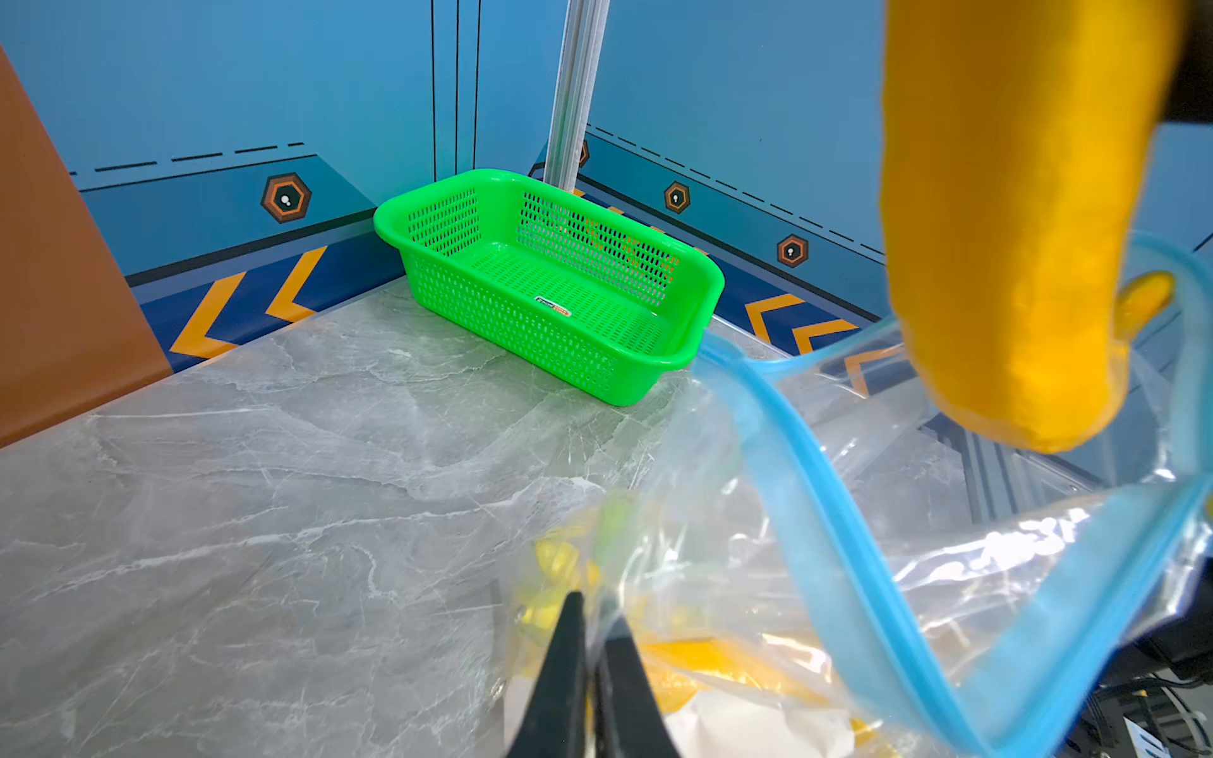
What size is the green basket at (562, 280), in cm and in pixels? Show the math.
Real size ≈ 36.8 cm
Edges: (395, 197), (697, 349)
Size in the image = √((697 - 395)² + (349 - 197)²) = 338 px
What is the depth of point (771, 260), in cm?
65.4
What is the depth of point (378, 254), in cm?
52.4
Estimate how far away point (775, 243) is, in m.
0.641
